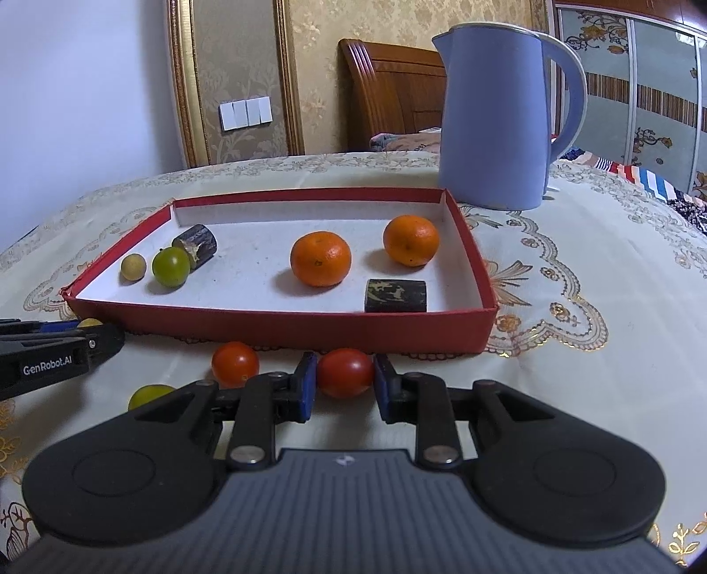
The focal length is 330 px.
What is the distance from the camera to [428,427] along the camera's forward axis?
0.221ft

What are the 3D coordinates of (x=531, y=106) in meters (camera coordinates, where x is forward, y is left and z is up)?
(0.302, -0.220, 0.203)

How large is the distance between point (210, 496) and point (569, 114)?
500 mm

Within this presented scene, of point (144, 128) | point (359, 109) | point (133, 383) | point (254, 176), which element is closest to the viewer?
point (133, 383)

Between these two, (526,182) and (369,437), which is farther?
(526,182)

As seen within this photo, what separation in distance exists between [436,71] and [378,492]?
1.670 m

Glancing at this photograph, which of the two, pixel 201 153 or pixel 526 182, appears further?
pixel 201 153

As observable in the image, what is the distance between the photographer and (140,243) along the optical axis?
30.5 centimetres

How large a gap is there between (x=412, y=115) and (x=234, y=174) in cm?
98.1

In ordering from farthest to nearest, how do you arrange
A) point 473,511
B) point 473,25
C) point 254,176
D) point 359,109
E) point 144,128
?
point 359,109
point 144,128
point 254,176
point 473,25
point 473,511

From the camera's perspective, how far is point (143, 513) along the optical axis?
0.035 m

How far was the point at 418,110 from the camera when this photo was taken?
1.280 meters

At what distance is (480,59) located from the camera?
0.961 feet

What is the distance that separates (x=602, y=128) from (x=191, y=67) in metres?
3.522

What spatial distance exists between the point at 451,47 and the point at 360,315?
1.184ft

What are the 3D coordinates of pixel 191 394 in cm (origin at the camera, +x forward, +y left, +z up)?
(8.0, 4.2, -3.2)

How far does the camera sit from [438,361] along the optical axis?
0.177 metres

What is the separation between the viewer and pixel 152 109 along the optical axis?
32.33 inches

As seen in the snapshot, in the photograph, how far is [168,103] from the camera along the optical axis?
2.767ft

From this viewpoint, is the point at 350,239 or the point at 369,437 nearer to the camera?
the point at 369,437

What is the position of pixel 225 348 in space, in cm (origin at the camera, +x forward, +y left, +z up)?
(16.9, 6.5, -3.8)

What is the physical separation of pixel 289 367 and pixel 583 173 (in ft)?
2.242

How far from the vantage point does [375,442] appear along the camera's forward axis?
139mm
